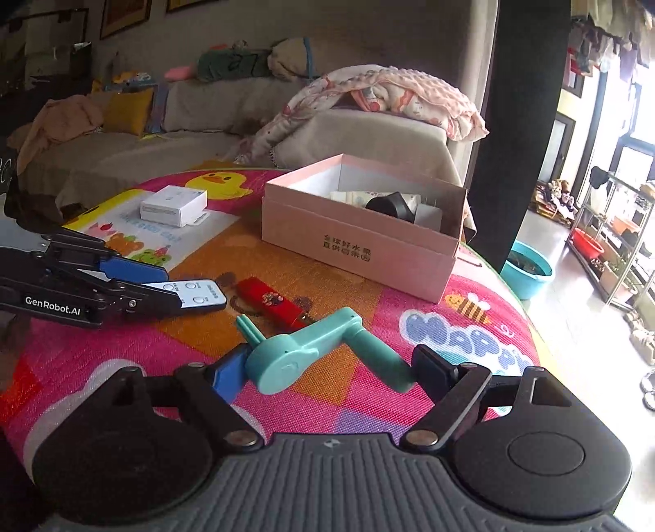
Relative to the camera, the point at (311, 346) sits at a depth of 13.0 cm.
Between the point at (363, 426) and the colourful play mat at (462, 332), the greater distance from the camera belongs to the colourful play mat at (462, 332).
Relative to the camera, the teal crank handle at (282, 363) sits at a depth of 11.8 cm.
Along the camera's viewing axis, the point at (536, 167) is 84.1 cm out.
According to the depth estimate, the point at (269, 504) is 3.7 cm from the camera.
